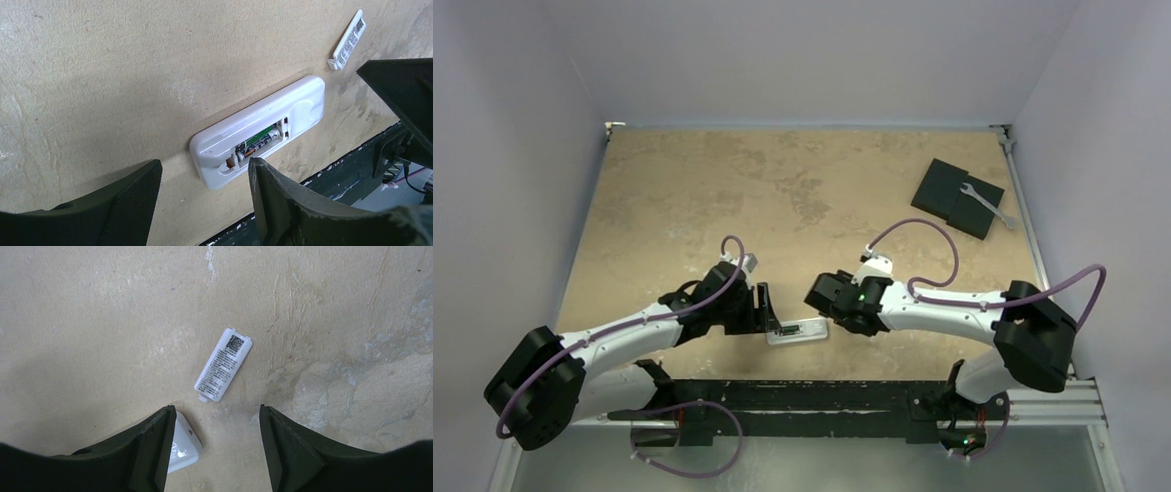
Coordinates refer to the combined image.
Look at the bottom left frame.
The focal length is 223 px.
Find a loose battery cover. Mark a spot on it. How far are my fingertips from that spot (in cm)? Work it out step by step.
Where the fingertips would meet: at (217, 411), depth ≈ 14.8 cm
Loose battery cover: at (223, 365), depth ≈ 17.4 cm
Forward = object depth − fingertip depth = 17.4 − 14.8 = 2.6 cm
Right of the fingertips ≈ 0.4 cm
Down from the fingertips ≈ -3.2 cm
Total distance = √(forward² + right² + down²) = √(2.6² + 0.4² + (-3.2)²) = 4.1 cm
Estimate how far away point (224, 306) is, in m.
0.168
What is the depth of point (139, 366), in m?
0.190
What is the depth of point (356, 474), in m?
0.047
